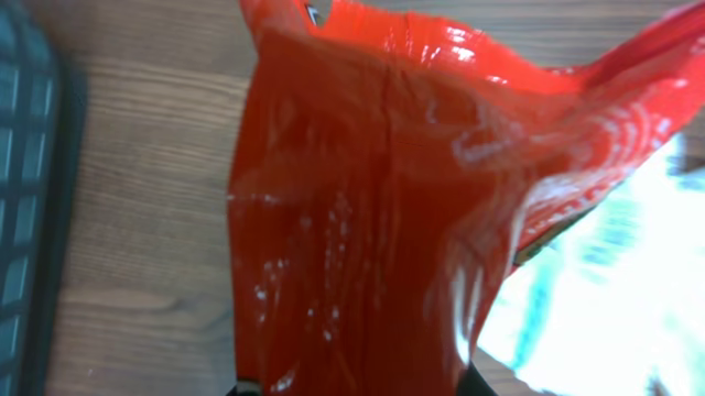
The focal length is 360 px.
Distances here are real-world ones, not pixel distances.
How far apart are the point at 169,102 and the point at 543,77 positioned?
0.861 ft

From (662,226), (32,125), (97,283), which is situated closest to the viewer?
(32,125)

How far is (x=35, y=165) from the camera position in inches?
8.25

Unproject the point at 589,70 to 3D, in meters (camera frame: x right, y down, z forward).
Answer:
(0.166, -0.090, 0.249)

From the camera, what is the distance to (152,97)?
0.250m

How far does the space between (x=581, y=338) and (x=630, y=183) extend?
0.109 m

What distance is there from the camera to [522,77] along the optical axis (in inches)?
9.65

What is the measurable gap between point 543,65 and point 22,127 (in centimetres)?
32.5

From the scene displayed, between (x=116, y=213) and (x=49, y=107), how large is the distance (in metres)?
0.080

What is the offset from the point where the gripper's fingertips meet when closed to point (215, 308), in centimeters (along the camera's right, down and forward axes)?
(-10.0, 4.6, 16.4)

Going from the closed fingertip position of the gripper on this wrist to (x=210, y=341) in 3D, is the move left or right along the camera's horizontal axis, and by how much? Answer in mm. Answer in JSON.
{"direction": "left", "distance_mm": 104}

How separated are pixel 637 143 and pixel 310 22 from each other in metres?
0.228

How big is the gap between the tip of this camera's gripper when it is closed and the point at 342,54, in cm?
19.5

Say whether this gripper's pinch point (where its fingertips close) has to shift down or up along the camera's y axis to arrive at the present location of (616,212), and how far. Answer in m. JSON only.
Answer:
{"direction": "up", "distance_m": 0.025}

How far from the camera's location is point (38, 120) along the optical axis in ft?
0.668

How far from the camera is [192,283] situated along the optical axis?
0.258 m

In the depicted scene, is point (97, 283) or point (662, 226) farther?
point (97, 283)

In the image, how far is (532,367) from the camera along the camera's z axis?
254 millimetres

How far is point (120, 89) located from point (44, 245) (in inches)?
4.87

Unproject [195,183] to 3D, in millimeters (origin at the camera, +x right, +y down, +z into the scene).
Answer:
(-113, -11, 254)

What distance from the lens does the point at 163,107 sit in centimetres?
25.0

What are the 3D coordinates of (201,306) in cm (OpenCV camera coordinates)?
(-11.1, 7.8, 25.9)

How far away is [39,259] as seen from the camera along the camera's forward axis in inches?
9.35

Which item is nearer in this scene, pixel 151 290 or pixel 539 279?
pixel 539 279

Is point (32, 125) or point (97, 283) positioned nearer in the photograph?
point (32, 125)

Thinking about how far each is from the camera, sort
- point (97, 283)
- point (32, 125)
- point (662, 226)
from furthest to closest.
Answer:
point (97, 283), point (662, 226), point (32, 125)

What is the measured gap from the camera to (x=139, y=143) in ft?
0.826
